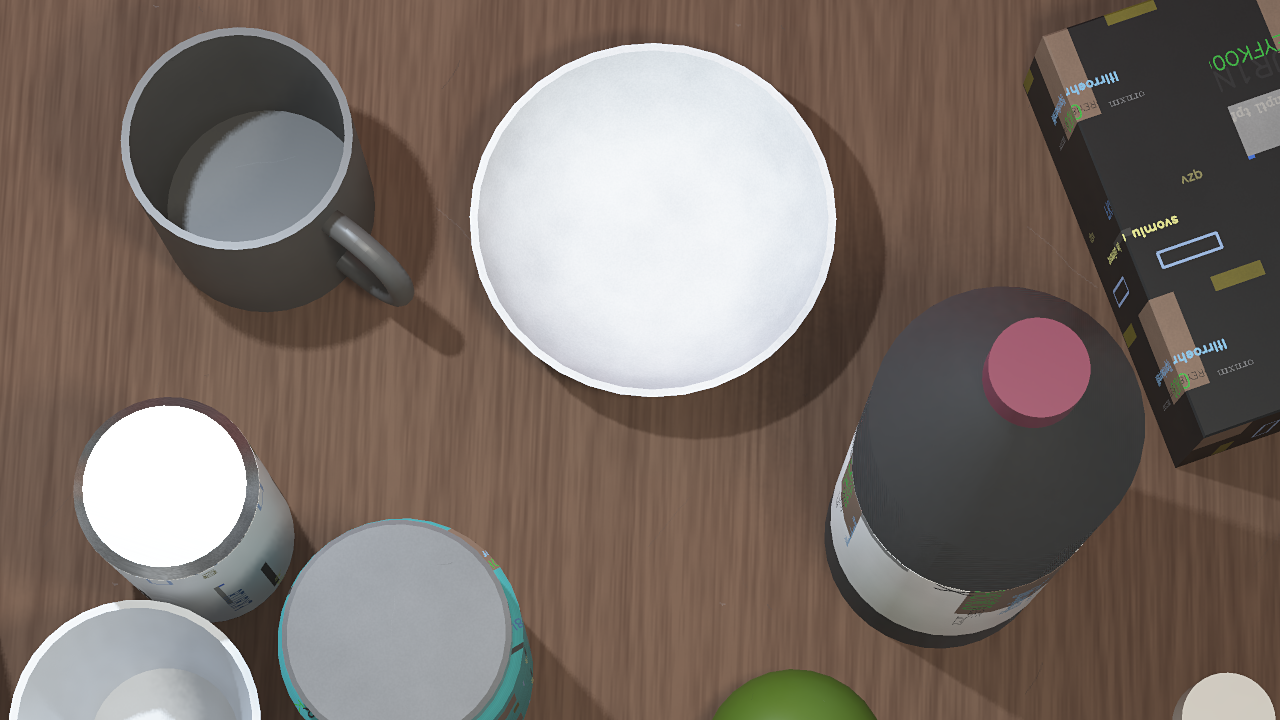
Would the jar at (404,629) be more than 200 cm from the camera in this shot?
No.

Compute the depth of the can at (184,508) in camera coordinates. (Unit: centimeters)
106.7 cm.

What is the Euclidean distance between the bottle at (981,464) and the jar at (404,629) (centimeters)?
23.3 cm.

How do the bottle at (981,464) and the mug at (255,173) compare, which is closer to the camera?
The bottle.

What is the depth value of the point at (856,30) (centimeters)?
123.4 cm.

